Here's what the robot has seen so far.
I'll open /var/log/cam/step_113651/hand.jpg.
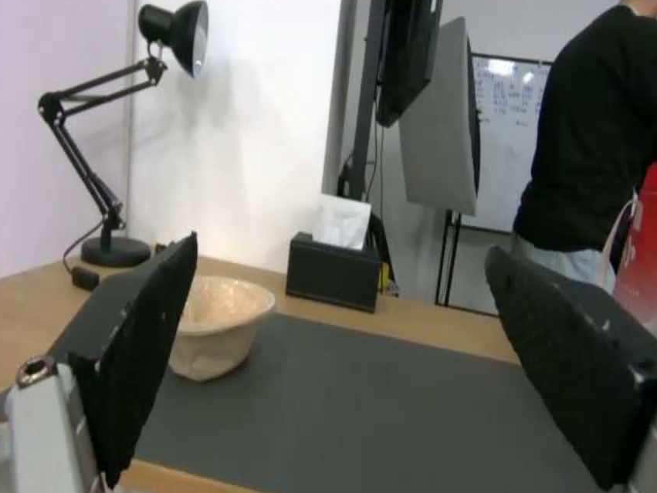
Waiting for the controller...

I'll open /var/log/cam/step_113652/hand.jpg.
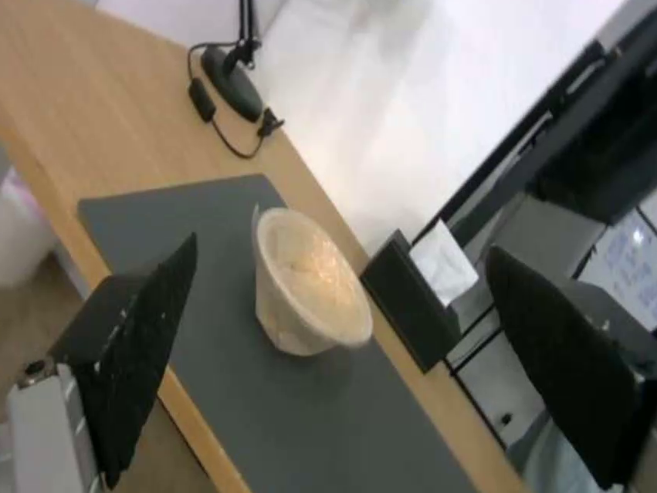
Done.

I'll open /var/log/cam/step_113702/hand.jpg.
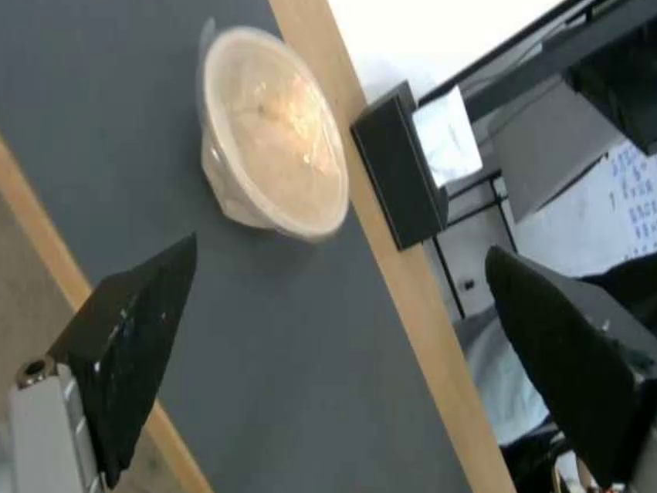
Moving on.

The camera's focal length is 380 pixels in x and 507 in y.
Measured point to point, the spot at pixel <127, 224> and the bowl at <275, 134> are 7.0 inches apart.
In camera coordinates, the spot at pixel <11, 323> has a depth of 31.7 inches.
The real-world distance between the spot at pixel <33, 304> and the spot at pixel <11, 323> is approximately 2.2 inches.
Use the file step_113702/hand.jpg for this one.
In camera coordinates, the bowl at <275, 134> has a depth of 15.4 inches.
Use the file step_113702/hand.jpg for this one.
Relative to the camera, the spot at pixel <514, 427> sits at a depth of 51.4 inches.
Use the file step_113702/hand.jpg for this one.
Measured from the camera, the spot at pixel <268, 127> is 15.2 inches away.
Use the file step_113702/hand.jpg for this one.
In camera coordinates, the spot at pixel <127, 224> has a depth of 10.1 inches.
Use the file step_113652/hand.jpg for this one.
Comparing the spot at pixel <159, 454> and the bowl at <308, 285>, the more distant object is the spot at pixel <159, 454>.
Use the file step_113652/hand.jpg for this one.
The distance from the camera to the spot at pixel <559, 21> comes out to 30.6 inches.
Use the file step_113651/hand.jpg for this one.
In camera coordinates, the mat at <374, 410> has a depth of 19.1 inches.
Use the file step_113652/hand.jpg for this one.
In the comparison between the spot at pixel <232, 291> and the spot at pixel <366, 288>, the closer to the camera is the spot at pixel <232, 291>.
